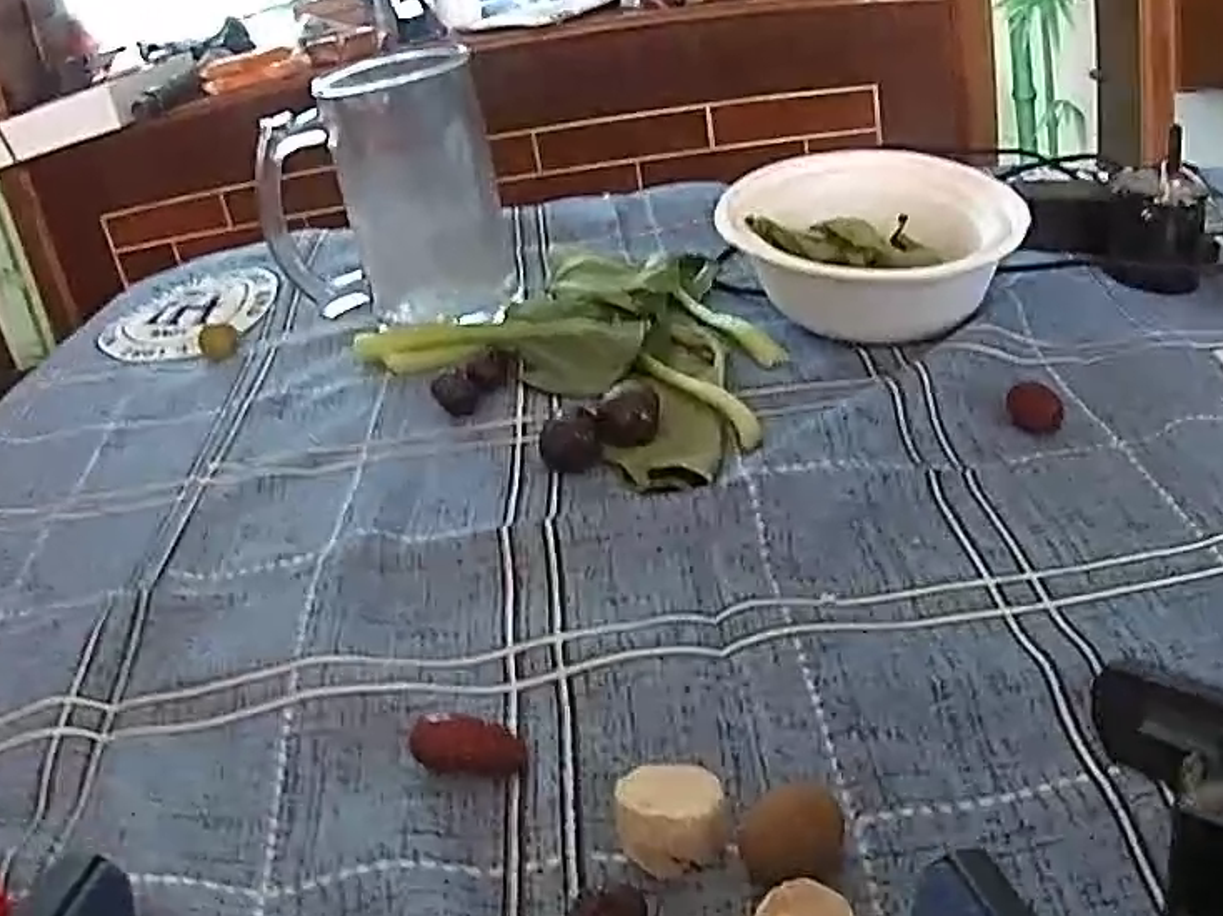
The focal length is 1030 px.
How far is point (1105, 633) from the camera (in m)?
0.27
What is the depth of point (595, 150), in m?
1.06
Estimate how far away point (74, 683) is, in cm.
33.9
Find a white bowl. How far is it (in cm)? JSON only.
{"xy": [872, 297], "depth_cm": 40.5}
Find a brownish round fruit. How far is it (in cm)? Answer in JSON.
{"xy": [792, 833], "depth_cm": 22.5}
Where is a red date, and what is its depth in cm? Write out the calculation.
Location: (467, 743)
Opposite edges: (405, 741), (528, 752)
Size in the image = sqrt((528 - 405)^2 + (752 - 741)^2) = 123 px
Physical size: about 3.4 cm
Depth = focal length * physical size / size in the image = 1030 * 3.4 / 123 = 28.5 cm
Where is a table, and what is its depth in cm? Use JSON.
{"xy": [1112, 553], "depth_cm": 29.9}
